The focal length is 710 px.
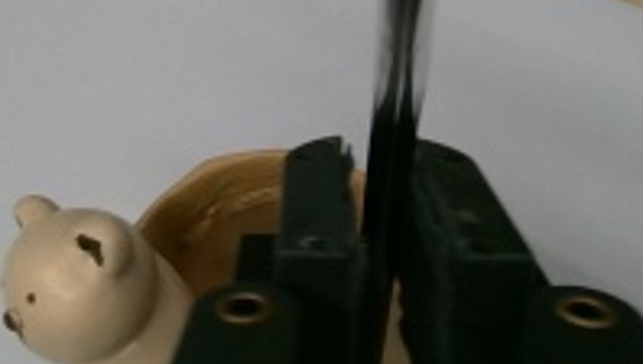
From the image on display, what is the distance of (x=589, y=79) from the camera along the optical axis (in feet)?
0.77

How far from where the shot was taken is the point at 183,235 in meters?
0.14

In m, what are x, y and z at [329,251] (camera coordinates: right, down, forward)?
(0.001, 0.008, 0.079)

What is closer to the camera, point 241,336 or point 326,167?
point 241,336

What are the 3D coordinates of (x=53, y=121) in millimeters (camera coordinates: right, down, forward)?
(-102, -23, 266)

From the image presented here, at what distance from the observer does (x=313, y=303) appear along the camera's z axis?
78 millimetres

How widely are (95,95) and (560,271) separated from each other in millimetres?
177

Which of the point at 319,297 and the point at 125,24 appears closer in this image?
the point at 319,297

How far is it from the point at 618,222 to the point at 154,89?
0.546 feet

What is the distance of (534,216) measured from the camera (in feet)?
0.70

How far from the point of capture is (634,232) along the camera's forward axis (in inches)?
8.14

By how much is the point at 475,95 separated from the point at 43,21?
0.18 meters

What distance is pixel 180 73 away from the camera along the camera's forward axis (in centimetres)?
26.6

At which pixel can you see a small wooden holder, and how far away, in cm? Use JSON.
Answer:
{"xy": [222, 199], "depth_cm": 14.5}

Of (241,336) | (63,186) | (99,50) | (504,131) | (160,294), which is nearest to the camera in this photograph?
(241,336)

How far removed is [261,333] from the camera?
6.9 centimetres

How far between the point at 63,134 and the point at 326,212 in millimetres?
201

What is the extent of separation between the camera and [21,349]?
222 millimetres
